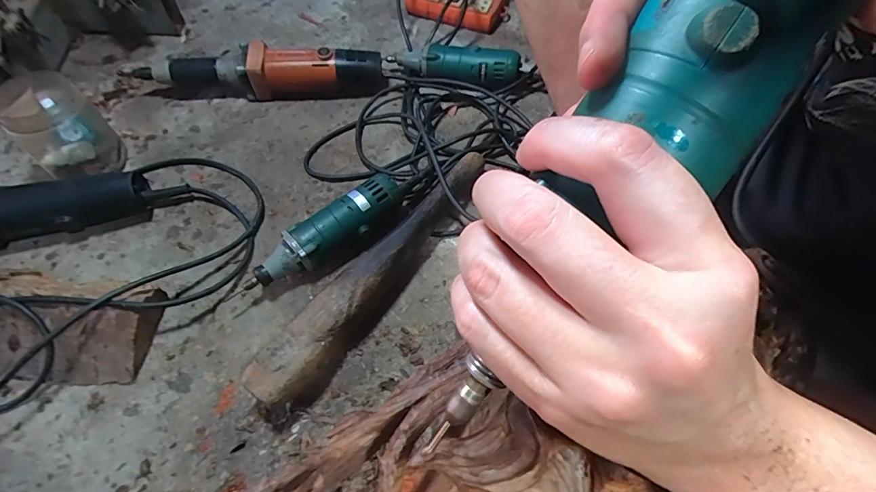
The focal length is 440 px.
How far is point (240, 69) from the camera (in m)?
0.653
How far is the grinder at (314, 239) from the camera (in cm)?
53.3
